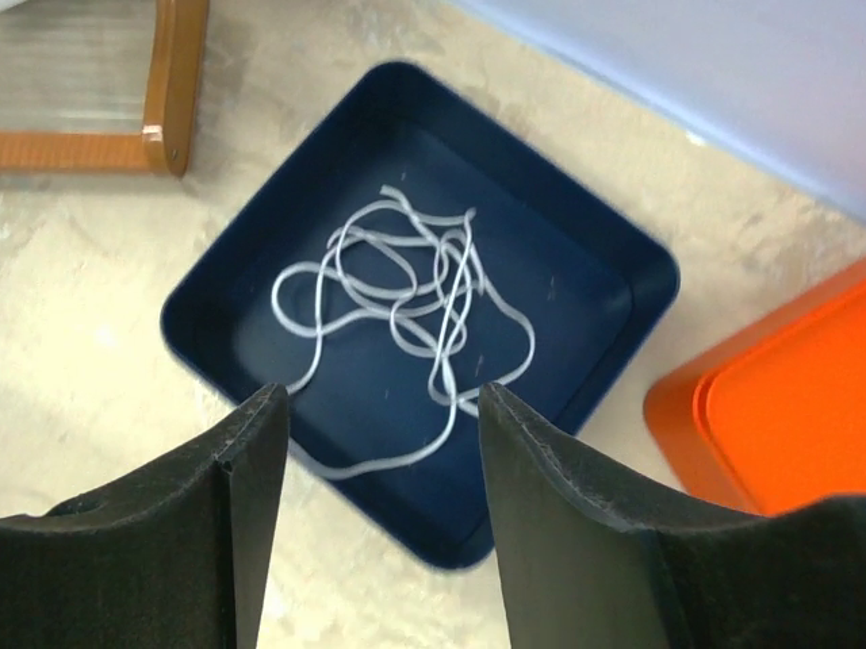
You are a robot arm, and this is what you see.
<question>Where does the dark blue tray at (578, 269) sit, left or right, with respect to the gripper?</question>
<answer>Right</answer>
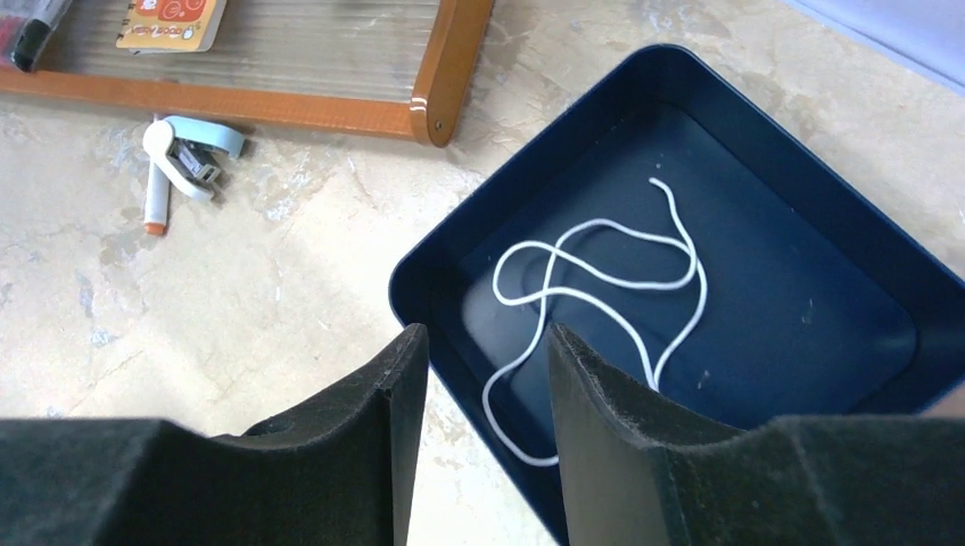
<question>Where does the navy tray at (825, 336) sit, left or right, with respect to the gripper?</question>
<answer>Right</answer>
